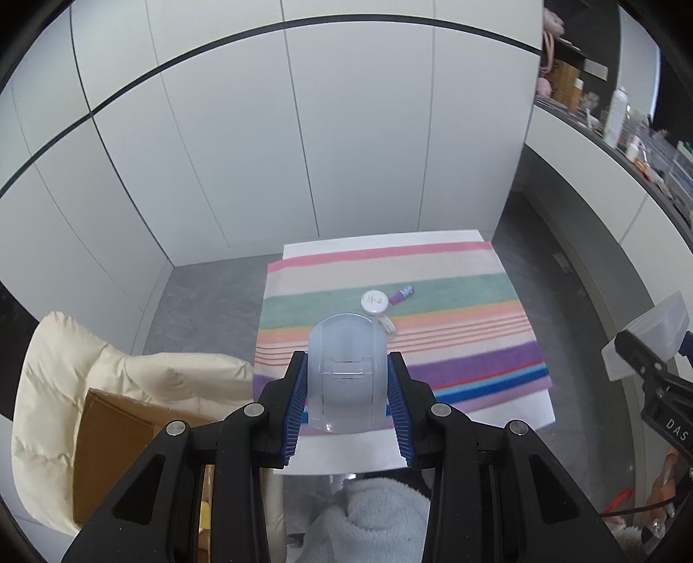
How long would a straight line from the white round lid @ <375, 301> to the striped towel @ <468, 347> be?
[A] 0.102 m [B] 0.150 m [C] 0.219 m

[C] 0.219 m

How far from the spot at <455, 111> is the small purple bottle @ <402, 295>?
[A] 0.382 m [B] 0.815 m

[B] 0.815 m

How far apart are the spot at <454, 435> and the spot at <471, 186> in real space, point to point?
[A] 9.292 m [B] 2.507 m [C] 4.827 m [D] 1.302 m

[D] 1.302 m

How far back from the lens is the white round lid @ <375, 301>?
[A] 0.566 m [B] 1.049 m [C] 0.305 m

[A] 0.566 m

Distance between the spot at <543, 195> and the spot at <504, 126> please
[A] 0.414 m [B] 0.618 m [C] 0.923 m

[C] 0.923 m

